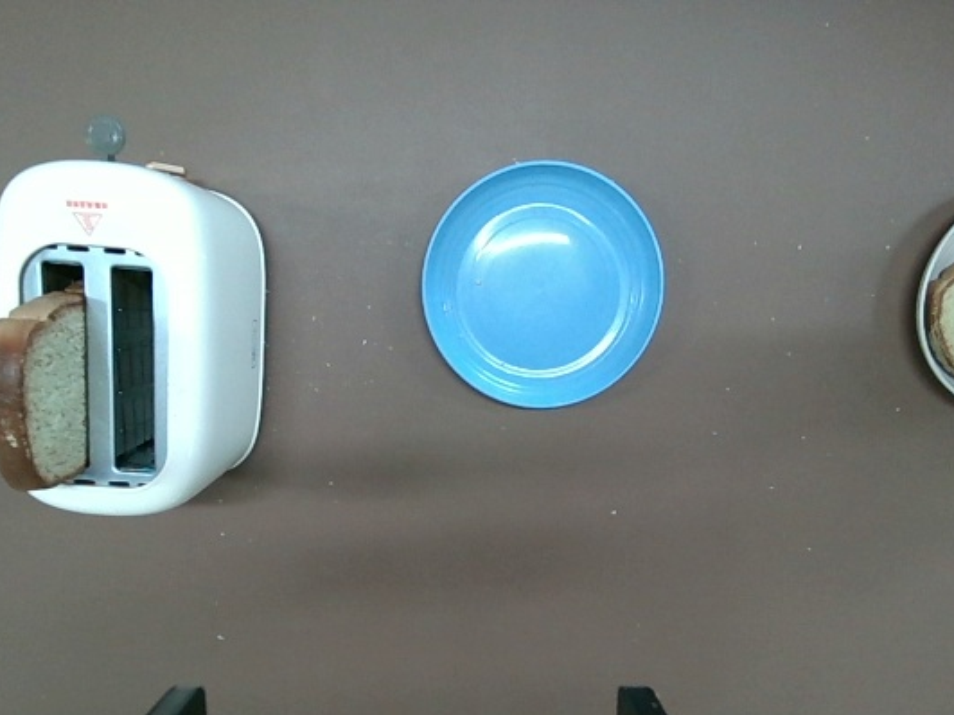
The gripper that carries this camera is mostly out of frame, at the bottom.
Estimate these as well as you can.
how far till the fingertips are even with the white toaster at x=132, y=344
12.0 inches
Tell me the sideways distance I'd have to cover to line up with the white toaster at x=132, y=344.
8.2 inches left
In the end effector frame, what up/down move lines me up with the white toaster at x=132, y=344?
3.9 inches up
